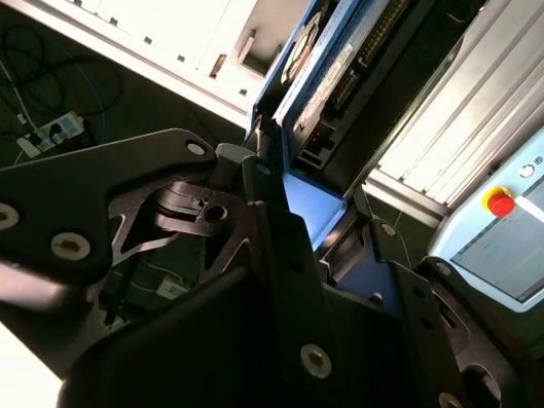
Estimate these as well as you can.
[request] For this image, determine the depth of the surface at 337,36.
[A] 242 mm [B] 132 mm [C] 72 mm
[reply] [B] 132 mm
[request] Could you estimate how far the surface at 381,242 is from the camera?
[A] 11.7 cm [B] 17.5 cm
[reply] [A] 11.7 cm
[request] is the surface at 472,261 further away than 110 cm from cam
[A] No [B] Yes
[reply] [A] No
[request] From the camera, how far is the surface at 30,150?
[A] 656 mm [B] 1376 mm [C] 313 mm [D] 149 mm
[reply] [B] 1376 mm
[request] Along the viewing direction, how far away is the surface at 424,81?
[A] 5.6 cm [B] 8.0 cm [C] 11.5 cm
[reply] [C] 11.5 cm
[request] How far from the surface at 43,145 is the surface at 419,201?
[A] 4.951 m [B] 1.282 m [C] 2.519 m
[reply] [B] 1.282 m
